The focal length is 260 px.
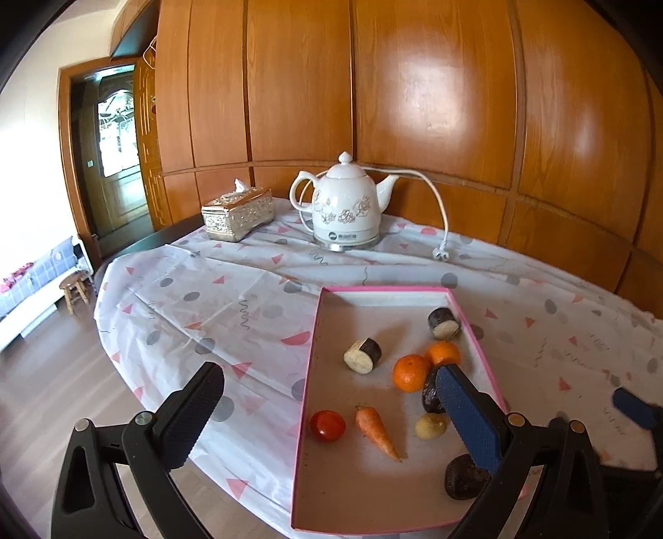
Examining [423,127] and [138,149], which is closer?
[423,127]

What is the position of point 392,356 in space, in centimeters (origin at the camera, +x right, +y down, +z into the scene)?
(7.2, 7.7, 27.7)

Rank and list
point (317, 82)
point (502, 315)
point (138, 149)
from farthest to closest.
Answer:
point (138, 149) → point (317, 82) → point (502, 315)

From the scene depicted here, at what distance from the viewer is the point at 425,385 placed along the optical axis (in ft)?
0.681

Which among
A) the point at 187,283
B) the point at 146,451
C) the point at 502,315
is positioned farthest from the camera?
the point at 187,283

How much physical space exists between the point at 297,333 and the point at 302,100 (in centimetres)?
59.6

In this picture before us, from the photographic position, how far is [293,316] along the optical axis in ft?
1.143

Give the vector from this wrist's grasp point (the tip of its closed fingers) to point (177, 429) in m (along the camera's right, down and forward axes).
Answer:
(-0.050, 0.011, -0.067)

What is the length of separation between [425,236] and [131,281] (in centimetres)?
66.6

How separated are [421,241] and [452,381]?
19.47 inches

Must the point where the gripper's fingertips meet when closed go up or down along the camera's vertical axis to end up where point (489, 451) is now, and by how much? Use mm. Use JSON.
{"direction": "down", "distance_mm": 17}

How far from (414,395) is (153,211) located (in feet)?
9.031

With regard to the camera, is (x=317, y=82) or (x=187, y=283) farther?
(x=317, y=82)

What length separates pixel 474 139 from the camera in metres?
0.397

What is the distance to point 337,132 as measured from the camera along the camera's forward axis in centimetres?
54.9

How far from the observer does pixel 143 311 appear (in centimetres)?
35.7

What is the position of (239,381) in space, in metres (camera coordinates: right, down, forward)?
(-0.098, 0.100, 0.253)

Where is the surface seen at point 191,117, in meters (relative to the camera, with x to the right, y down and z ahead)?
(-0.560, -0.698, 0.748)

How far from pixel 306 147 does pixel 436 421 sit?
674 millimetres

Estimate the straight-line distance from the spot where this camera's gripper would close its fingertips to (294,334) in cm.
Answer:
19.4

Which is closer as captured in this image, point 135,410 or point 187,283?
point 135,410

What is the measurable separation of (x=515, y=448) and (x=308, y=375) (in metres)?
0.197

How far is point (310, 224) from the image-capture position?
59.9cm

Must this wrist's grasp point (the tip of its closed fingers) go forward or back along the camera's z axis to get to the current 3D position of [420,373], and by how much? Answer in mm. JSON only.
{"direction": "forward", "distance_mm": 88}

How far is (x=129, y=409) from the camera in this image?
0.767ft

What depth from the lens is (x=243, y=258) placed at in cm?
50.2

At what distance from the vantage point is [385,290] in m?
0.348
